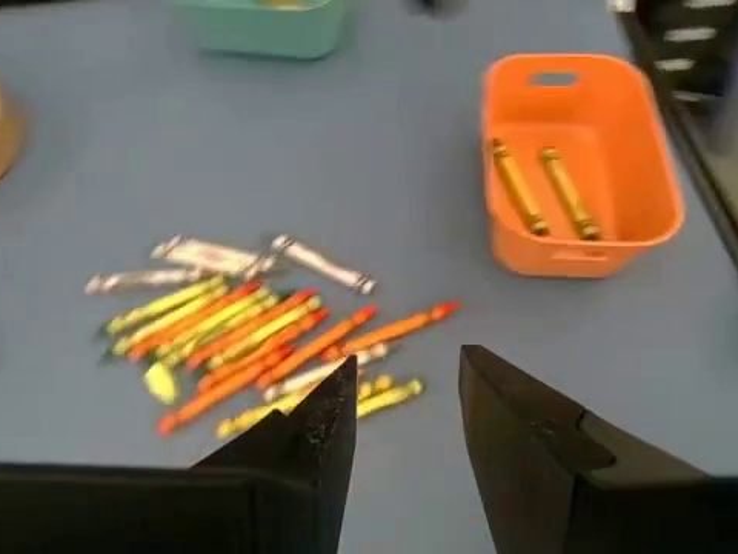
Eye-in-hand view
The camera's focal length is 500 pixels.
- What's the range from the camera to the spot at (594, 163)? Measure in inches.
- 14.7 inches
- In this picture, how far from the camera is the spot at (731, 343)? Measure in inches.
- 12.3 inches
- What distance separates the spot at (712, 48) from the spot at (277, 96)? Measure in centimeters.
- 55.8 centimeters
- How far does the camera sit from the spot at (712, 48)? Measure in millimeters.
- 628 millimeters
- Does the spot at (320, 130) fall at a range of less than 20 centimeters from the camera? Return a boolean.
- false
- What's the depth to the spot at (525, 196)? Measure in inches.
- 14.0 inches
